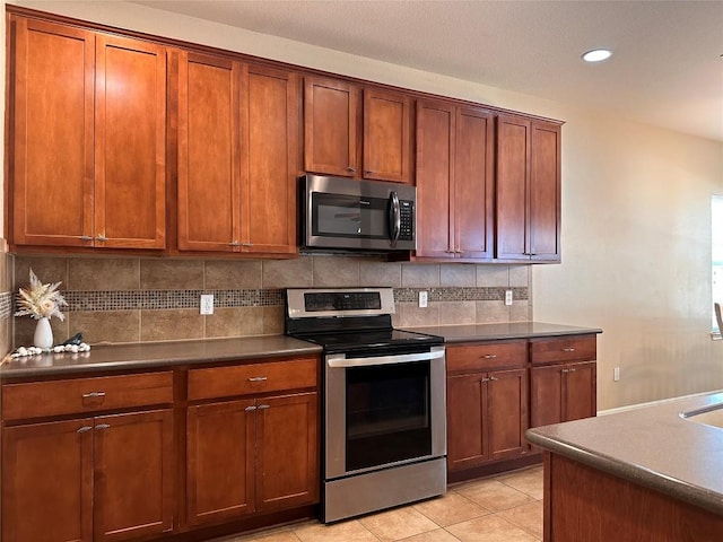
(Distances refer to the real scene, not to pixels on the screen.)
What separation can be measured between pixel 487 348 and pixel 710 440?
209cm

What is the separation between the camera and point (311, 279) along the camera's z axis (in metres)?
3.27

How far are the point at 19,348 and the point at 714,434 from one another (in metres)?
2.70

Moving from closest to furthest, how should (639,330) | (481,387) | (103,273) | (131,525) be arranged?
(131,525)
(103,273)
(481,387)
(639,330)

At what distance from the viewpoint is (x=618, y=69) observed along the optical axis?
3.64 metres

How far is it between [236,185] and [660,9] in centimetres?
246

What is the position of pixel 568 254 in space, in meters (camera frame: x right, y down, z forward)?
(1.77, -0.14, 4.40)

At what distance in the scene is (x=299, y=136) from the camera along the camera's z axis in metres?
2.91

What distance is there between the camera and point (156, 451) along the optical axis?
230cm

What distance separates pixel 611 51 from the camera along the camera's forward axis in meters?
3.34

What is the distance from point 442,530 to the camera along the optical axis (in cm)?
264

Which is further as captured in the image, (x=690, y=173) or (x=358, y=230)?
(x=690, y=173)

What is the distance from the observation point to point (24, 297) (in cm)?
239

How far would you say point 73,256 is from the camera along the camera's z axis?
2.58 metres

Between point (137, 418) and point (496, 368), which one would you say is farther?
point (496, 368)

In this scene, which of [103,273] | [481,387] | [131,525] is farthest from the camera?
[481,387]

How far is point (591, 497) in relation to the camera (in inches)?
45.4

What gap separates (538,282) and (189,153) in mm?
2907

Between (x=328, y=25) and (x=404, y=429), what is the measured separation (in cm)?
236

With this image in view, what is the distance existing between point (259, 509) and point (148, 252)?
4.51 ft

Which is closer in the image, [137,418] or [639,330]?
[137,418]

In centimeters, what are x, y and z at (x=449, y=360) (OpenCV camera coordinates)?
(52, 54, 310)

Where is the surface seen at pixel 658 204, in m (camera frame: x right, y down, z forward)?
(2.88, -0.64, 5.02)
